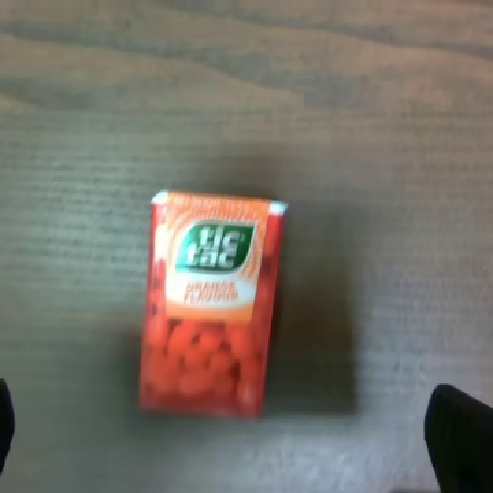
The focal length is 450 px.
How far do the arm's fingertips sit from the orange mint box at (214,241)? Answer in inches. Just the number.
1.7

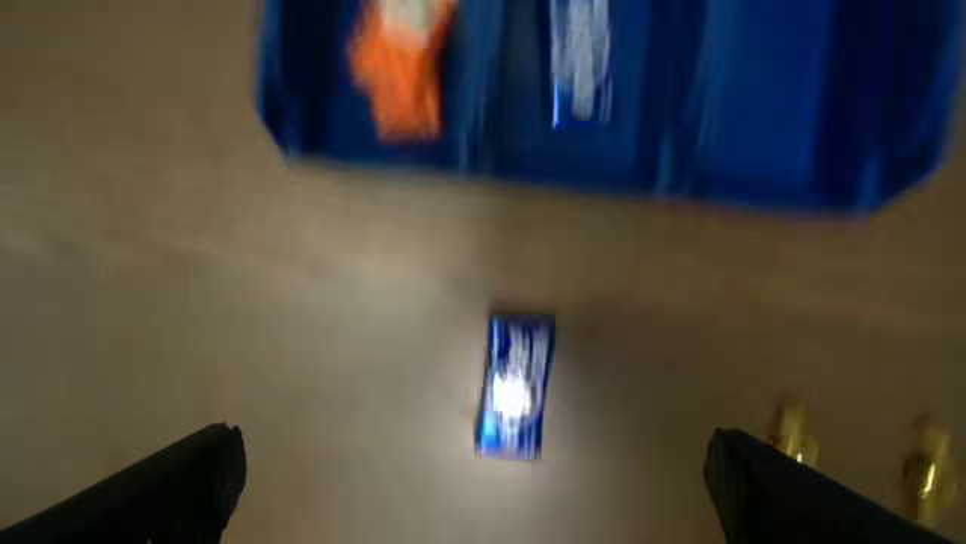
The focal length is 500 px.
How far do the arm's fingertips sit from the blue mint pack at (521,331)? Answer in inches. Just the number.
6.9

